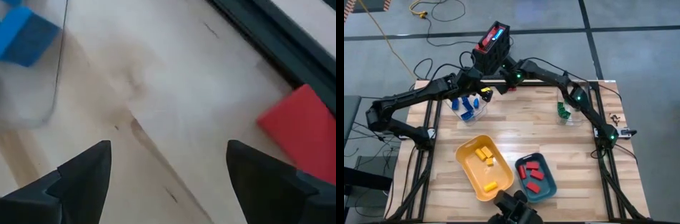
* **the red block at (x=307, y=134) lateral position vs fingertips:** Right 78 millimetres.
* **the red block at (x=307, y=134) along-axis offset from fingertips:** 18 millimetres.
